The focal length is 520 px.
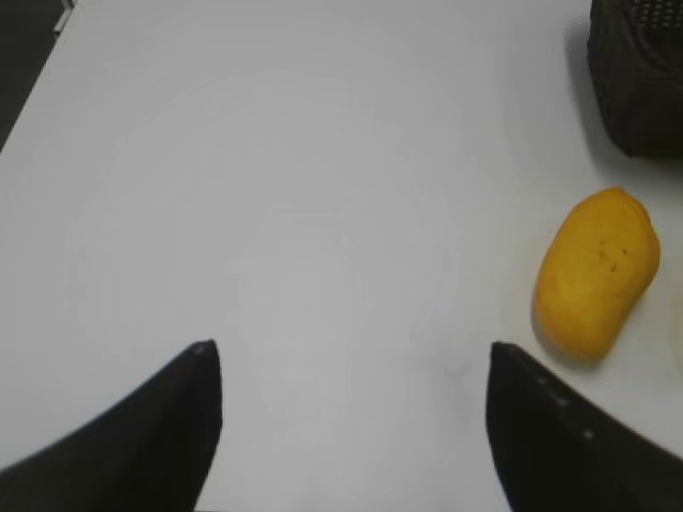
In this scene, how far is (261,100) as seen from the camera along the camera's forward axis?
0.492 m

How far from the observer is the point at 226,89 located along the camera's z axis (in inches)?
19.61

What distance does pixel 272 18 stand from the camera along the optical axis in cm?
56.2

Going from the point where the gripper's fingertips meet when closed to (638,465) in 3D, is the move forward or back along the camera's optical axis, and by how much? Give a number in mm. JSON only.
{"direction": "back", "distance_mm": 48}

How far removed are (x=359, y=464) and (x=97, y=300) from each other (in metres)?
0.218

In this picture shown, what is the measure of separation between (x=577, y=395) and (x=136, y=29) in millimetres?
569

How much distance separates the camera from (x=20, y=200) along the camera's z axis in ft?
1.394

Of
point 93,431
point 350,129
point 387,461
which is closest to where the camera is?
point 93,431

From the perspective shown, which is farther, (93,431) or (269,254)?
(269,254)

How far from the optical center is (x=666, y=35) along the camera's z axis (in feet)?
1.654

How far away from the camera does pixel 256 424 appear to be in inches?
13.26

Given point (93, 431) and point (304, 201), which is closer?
point (93, 431)

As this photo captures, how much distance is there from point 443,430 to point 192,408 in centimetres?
27.1

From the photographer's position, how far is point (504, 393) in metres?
0.107

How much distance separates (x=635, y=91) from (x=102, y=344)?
417mm

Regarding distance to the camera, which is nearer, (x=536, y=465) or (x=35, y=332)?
(x=536, y=465)

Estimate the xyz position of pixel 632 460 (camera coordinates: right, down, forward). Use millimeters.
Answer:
(40, 30, 73)

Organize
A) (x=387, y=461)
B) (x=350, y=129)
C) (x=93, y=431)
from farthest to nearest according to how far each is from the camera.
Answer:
1. (x=350, y=129)
2. (x=387, y=461)
3. (x=93, y=431)

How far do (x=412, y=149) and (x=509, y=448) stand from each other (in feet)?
1.243

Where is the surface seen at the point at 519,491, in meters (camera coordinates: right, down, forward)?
(0.033, 0.048, 0.101)

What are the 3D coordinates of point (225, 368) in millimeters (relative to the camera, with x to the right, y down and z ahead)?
(-81, 86, 357)

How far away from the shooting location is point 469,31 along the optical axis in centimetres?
56.1

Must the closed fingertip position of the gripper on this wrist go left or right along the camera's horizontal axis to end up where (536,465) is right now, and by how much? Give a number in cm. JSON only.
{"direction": "right", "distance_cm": 3.2}

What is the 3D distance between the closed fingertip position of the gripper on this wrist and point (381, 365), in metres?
0.247

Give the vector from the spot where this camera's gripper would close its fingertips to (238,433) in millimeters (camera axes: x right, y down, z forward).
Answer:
(-69, 89, 213)

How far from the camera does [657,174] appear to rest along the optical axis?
44.1 cm

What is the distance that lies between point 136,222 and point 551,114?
14.74 inches
